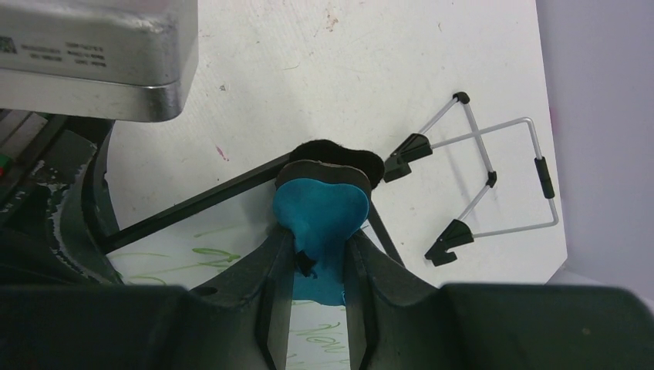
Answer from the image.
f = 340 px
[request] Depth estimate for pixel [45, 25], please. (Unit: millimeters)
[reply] 64 mm
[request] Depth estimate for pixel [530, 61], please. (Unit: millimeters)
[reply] 503 mm
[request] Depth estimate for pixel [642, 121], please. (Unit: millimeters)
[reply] 469 mm
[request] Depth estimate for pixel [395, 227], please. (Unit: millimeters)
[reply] 415 mm
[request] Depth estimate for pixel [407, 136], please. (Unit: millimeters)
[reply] 400 mm
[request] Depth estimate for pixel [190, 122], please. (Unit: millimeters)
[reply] 277 mm
